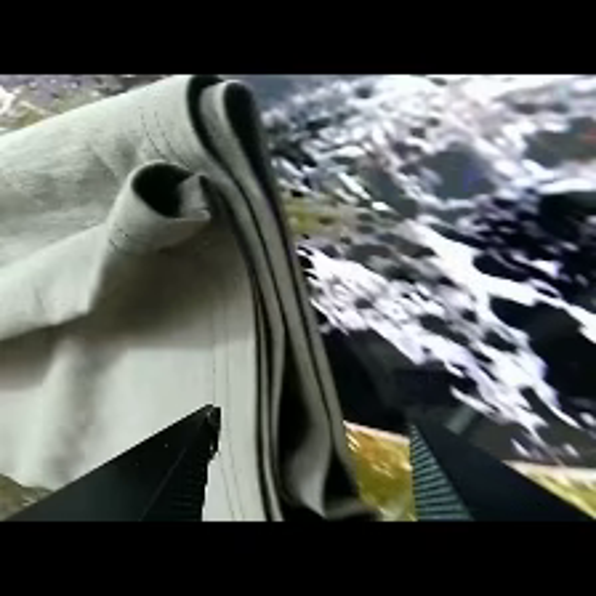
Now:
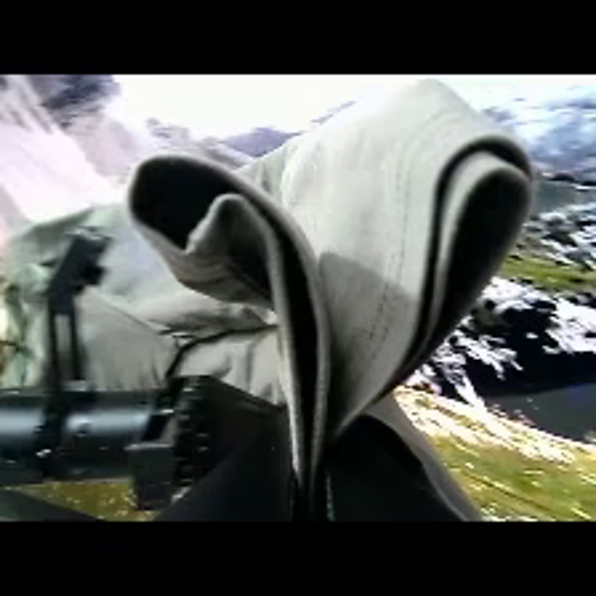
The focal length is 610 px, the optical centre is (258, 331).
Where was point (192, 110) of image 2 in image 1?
out of view
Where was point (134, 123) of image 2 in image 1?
out of view
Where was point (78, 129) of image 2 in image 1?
out of view
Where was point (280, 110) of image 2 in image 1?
out of view
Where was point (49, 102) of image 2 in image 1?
out of view
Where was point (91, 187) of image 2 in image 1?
out of view
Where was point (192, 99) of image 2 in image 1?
out of view
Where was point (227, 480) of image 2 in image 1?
on the gripper
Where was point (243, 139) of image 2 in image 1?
out of view
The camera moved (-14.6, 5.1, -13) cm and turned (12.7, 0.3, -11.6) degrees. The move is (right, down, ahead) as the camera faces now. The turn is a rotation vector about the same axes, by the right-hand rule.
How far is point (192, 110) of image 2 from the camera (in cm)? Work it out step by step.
Same point in image 1: out of view, so can't triangulate
Estimated depth: about 50.8 cm
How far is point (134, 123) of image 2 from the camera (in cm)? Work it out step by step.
Same point in image 1: out of view, so can't triangulate
Estimated depth: about 55.5 cm
